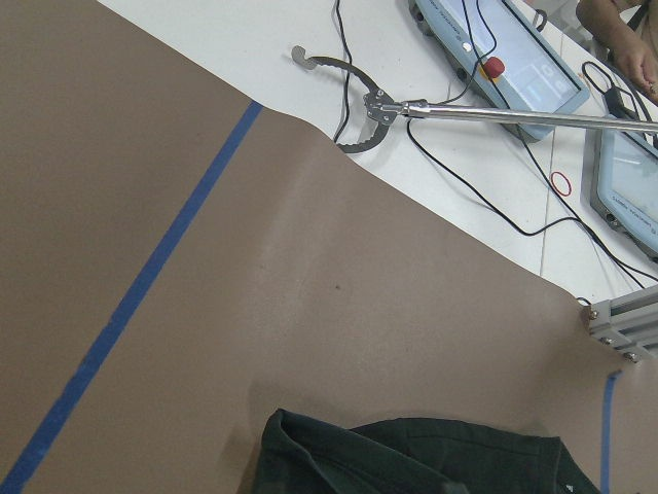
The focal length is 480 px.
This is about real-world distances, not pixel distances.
- line length pixel (156, 124) to pixel (148, 18): 23.2 centimetres
- closer one (pixel (335, 169), pixel (156, 124)): pixel (156, 124)
- sensor-to-pixel (307, 129) distance: 40.6 centimetres
